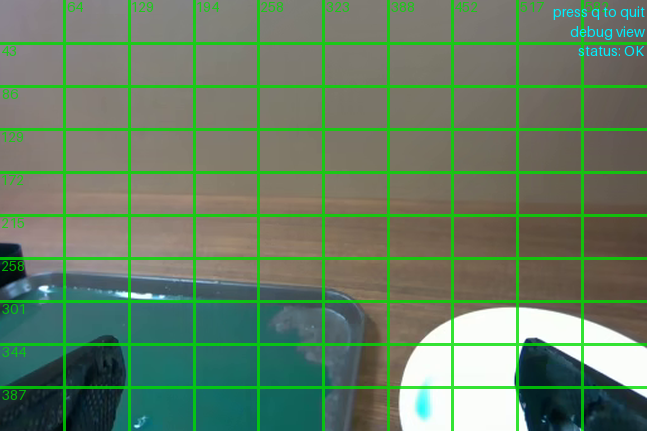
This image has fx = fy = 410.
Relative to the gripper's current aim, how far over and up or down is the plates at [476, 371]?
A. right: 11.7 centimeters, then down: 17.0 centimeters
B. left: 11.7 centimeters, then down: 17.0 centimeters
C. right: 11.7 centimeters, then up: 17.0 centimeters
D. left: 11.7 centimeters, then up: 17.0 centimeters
A. right: 11.7 centimeters, then down: 17.0 centimeters

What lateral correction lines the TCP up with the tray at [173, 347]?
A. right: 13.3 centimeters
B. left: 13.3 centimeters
B. left: 13.3 centimeters

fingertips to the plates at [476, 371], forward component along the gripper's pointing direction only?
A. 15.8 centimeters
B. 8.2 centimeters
A. 15.8 centimeters

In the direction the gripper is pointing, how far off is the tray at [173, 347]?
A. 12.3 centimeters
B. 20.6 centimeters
B. 20.6 centimeters

